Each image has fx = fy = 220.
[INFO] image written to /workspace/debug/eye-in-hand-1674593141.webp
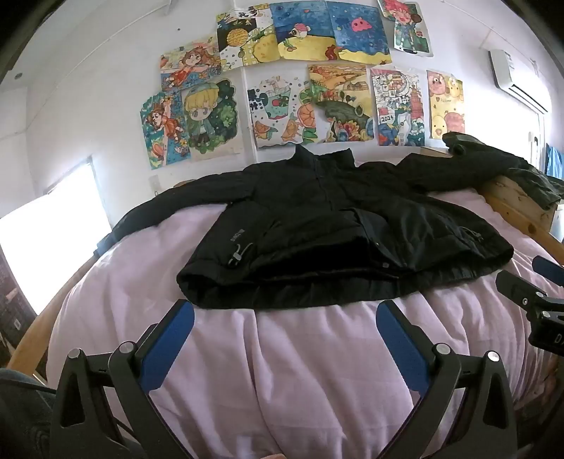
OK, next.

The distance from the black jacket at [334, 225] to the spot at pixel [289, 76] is 816 millimeters.
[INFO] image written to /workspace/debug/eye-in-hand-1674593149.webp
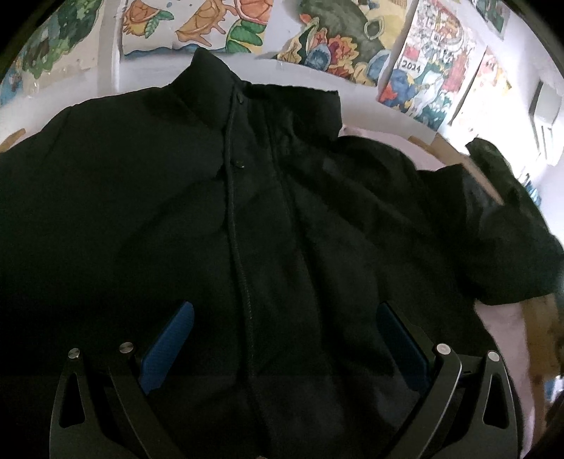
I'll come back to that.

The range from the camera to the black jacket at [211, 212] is 151 millimeters.
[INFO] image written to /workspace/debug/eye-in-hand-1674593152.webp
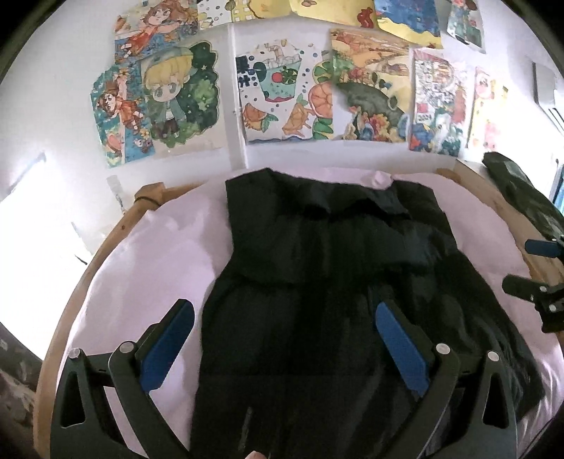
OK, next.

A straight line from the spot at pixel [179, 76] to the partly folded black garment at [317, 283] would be 649 millimeters long.
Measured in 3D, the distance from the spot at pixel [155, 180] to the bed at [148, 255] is 445 millimeters.
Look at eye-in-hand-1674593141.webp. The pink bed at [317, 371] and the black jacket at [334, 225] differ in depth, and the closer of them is the pink bed.
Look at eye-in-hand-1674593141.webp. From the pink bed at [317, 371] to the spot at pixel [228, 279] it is 121 millimeters.
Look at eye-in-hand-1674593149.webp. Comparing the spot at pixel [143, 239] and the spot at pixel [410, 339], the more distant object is the spot at pixel [143, 239].
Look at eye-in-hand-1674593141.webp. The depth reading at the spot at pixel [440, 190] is 480 millimeters.
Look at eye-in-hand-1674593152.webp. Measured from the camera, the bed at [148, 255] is 329 millimeters away.
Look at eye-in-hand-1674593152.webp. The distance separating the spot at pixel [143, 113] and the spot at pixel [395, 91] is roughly 783 millimeters.
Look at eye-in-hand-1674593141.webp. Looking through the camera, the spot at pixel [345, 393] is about 137 millimeters away.
